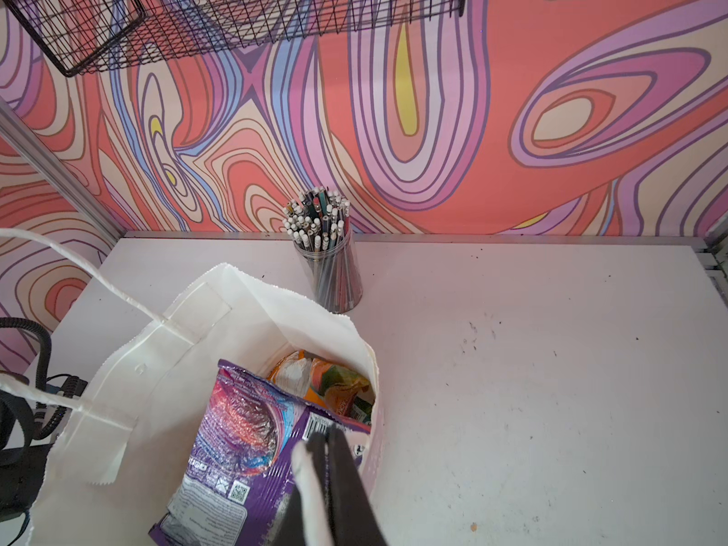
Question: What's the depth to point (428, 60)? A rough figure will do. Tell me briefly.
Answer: From the viewpoint of this photo, point (428, 60) is 40 centimeters away.

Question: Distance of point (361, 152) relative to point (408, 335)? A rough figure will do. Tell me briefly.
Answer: The distance separating point (408, 335) and point (361, 152) is roughly 28 centimeters.

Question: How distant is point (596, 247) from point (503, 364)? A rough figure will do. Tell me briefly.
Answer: The distance of point (503, 364) from point (596, 247) is about 25 centimeters.

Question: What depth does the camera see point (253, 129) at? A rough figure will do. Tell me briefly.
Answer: Point (253, 129) lies at roughly 49 centimeters from the camera.

